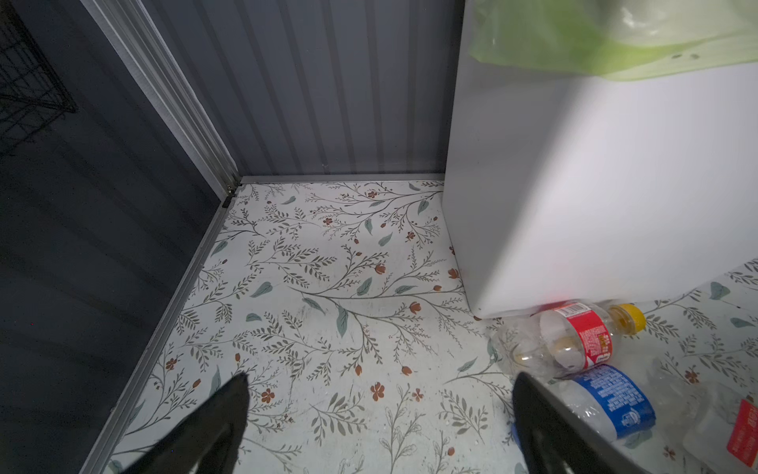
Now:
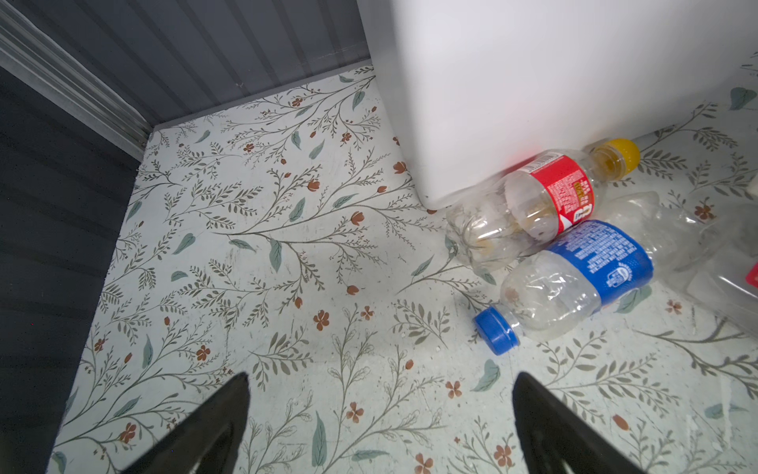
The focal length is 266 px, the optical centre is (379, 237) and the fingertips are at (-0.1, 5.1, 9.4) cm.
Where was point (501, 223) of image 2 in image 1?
[540, 349]
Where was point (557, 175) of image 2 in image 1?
[586, 325]
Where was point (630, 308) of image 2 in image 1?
[634, 445]
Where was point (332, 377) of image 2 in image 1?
[383, 447]
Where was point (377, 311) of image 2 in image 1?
[426, 395]
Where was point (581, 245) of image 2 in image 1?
[602, 386]
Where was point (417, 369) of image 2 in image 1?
[457, 457]
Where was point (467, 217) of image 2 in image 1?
[512, 336]
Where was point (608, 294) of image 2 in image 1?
[622, 431]
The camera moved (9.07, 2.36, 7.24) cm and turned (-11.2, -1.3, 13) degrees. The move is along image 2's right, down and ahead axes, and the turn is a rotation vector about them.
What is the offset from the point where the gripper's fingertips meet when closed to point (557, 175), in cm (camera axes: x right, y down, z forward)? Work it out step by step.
Same point in image 1: (586, 325)
Lens distortion: small, but non-square pixels can throw off triangulation
Depth ≈ 19.8 cm
Right of the camera ≈ 13.2 cm
Down from the camera ≈ -4.3 cm
From the fingertips = (right, down, depth) - fingertips = (13.2, -4.3, 19.8) - (-0.1, 5.1, 9.4) = (13.3, -9.4, 10.4) cm
Between the fingers? no
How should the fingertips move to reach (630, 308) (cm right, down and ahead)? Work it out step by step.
Same point in image 1: (634, 445)
Lens distortion: small
Corrected for the turn = (634, 445) rotated by (11.2, 1.3, -13) degrees = (651, 320)
Parallax in x = 651 - 630 = 21 px
Pixels from centre = 651 - 379 = 272 px
Depth = (focal length × move right - pixels from centre × move ahead) / parallax = (266 × 9.07 - 272 × 7.24) / 21 = (2412.62 - 1969.28) / 21 = 443.34 / 21 = 21.1 cm
Right of the camera ≈ 19.9 cm
Down from the camera ≈ 5.3 cm
From the fingertips = (right, down, depth) - fingertips = (19.9, 5.3, 21.1) - (-0.1, 5.1, 9.4) = (20.0, 0.2, 11.7) cm
Between the fingers? no
